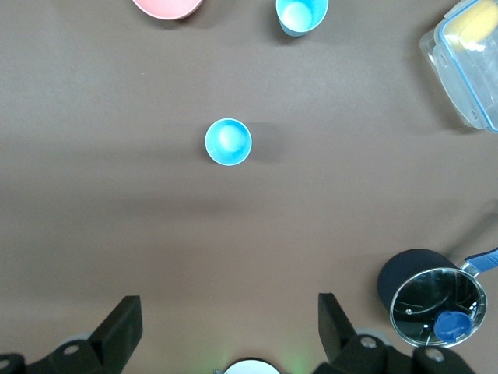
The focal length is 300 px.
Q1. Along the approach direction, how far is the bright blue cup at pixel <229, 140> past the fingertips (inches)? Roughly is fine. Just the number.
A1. 16

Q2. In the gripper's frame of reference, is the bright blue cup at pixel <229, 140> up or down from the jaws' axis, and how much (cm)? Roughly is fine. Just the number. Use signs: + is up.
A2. 10

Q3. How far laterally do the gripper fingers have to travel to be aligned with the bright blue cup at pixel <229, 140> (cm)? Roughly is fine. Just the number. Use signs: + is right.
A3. -3

